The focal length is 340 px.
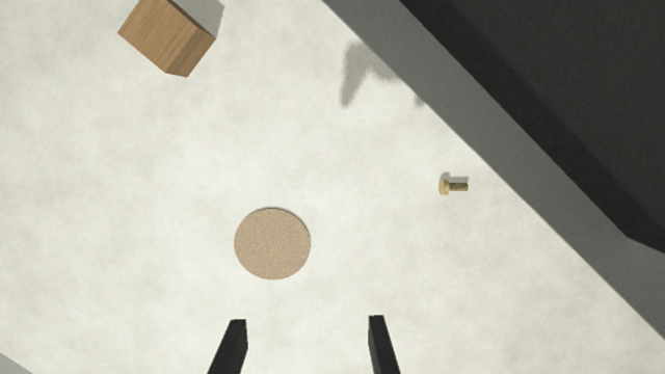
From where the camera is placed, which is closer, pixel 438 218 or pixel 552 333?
pixel 438 218

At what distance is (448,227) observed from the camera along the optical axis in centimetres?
40.1

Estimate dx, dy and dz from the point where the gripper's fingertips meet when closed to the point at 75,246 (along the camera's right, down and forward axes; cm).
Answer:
(-29.4, -0.4, 22.5)

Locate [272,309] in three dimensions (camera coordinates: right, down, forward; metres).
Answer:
(-0.076, 0.153, 0.424)

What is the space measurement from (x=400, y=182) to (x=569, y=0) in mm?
391

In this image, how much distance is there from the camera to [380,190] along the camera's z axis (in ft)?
1.279

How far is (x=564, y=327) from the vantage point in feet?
1.421

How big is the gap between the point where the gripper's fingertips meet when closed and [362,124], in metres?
0.246

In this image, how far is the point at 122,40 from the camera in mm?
351

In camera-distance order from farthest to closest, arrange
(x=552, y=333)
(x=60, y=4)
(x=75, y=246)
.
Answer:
(x=552, y=333)
(x=75, y=246)
(x=60, y=4)

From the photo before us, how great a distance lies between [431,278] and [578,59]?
0.476 meters

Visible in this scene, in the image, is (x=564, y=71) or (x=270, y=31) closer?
(x=270, y=31)

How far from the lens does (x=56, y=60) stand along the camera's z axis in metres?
0.355

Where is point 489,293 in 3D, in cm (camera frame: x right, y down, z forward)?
(19.6, 13.3, 42.1)

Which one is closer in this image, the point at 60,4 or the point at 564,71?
the point at 60,4

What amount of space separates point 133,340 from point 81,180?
213mm

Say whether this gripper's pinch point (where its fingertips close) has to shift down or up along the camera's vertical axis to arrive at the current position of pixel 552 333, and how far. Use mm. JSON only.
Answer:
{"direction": "down", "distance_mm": 114}

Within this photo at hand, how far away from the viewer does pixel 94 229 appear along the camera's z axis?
398 mm

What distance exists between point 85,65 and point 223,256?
0.831 feet

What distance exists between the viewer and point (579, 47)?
55.3cm

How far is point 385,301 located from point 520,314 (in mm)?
173

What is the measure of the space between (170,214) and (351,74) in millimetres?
261

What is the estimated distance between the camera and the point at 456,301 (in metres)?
0.423

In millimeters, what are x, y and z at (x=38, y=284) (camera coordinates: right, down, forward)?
(-361, 119, 414)

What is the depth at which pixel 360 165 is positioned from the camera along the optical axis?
0.383 m

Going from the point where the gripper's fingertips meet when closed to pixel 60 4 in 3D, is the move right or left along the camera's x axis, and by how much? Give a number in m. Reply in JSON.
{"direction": "left", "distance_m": 0.263}

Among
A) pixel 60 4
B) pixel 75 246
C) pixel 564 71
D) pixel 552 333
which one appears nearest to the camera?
pixel 60 4
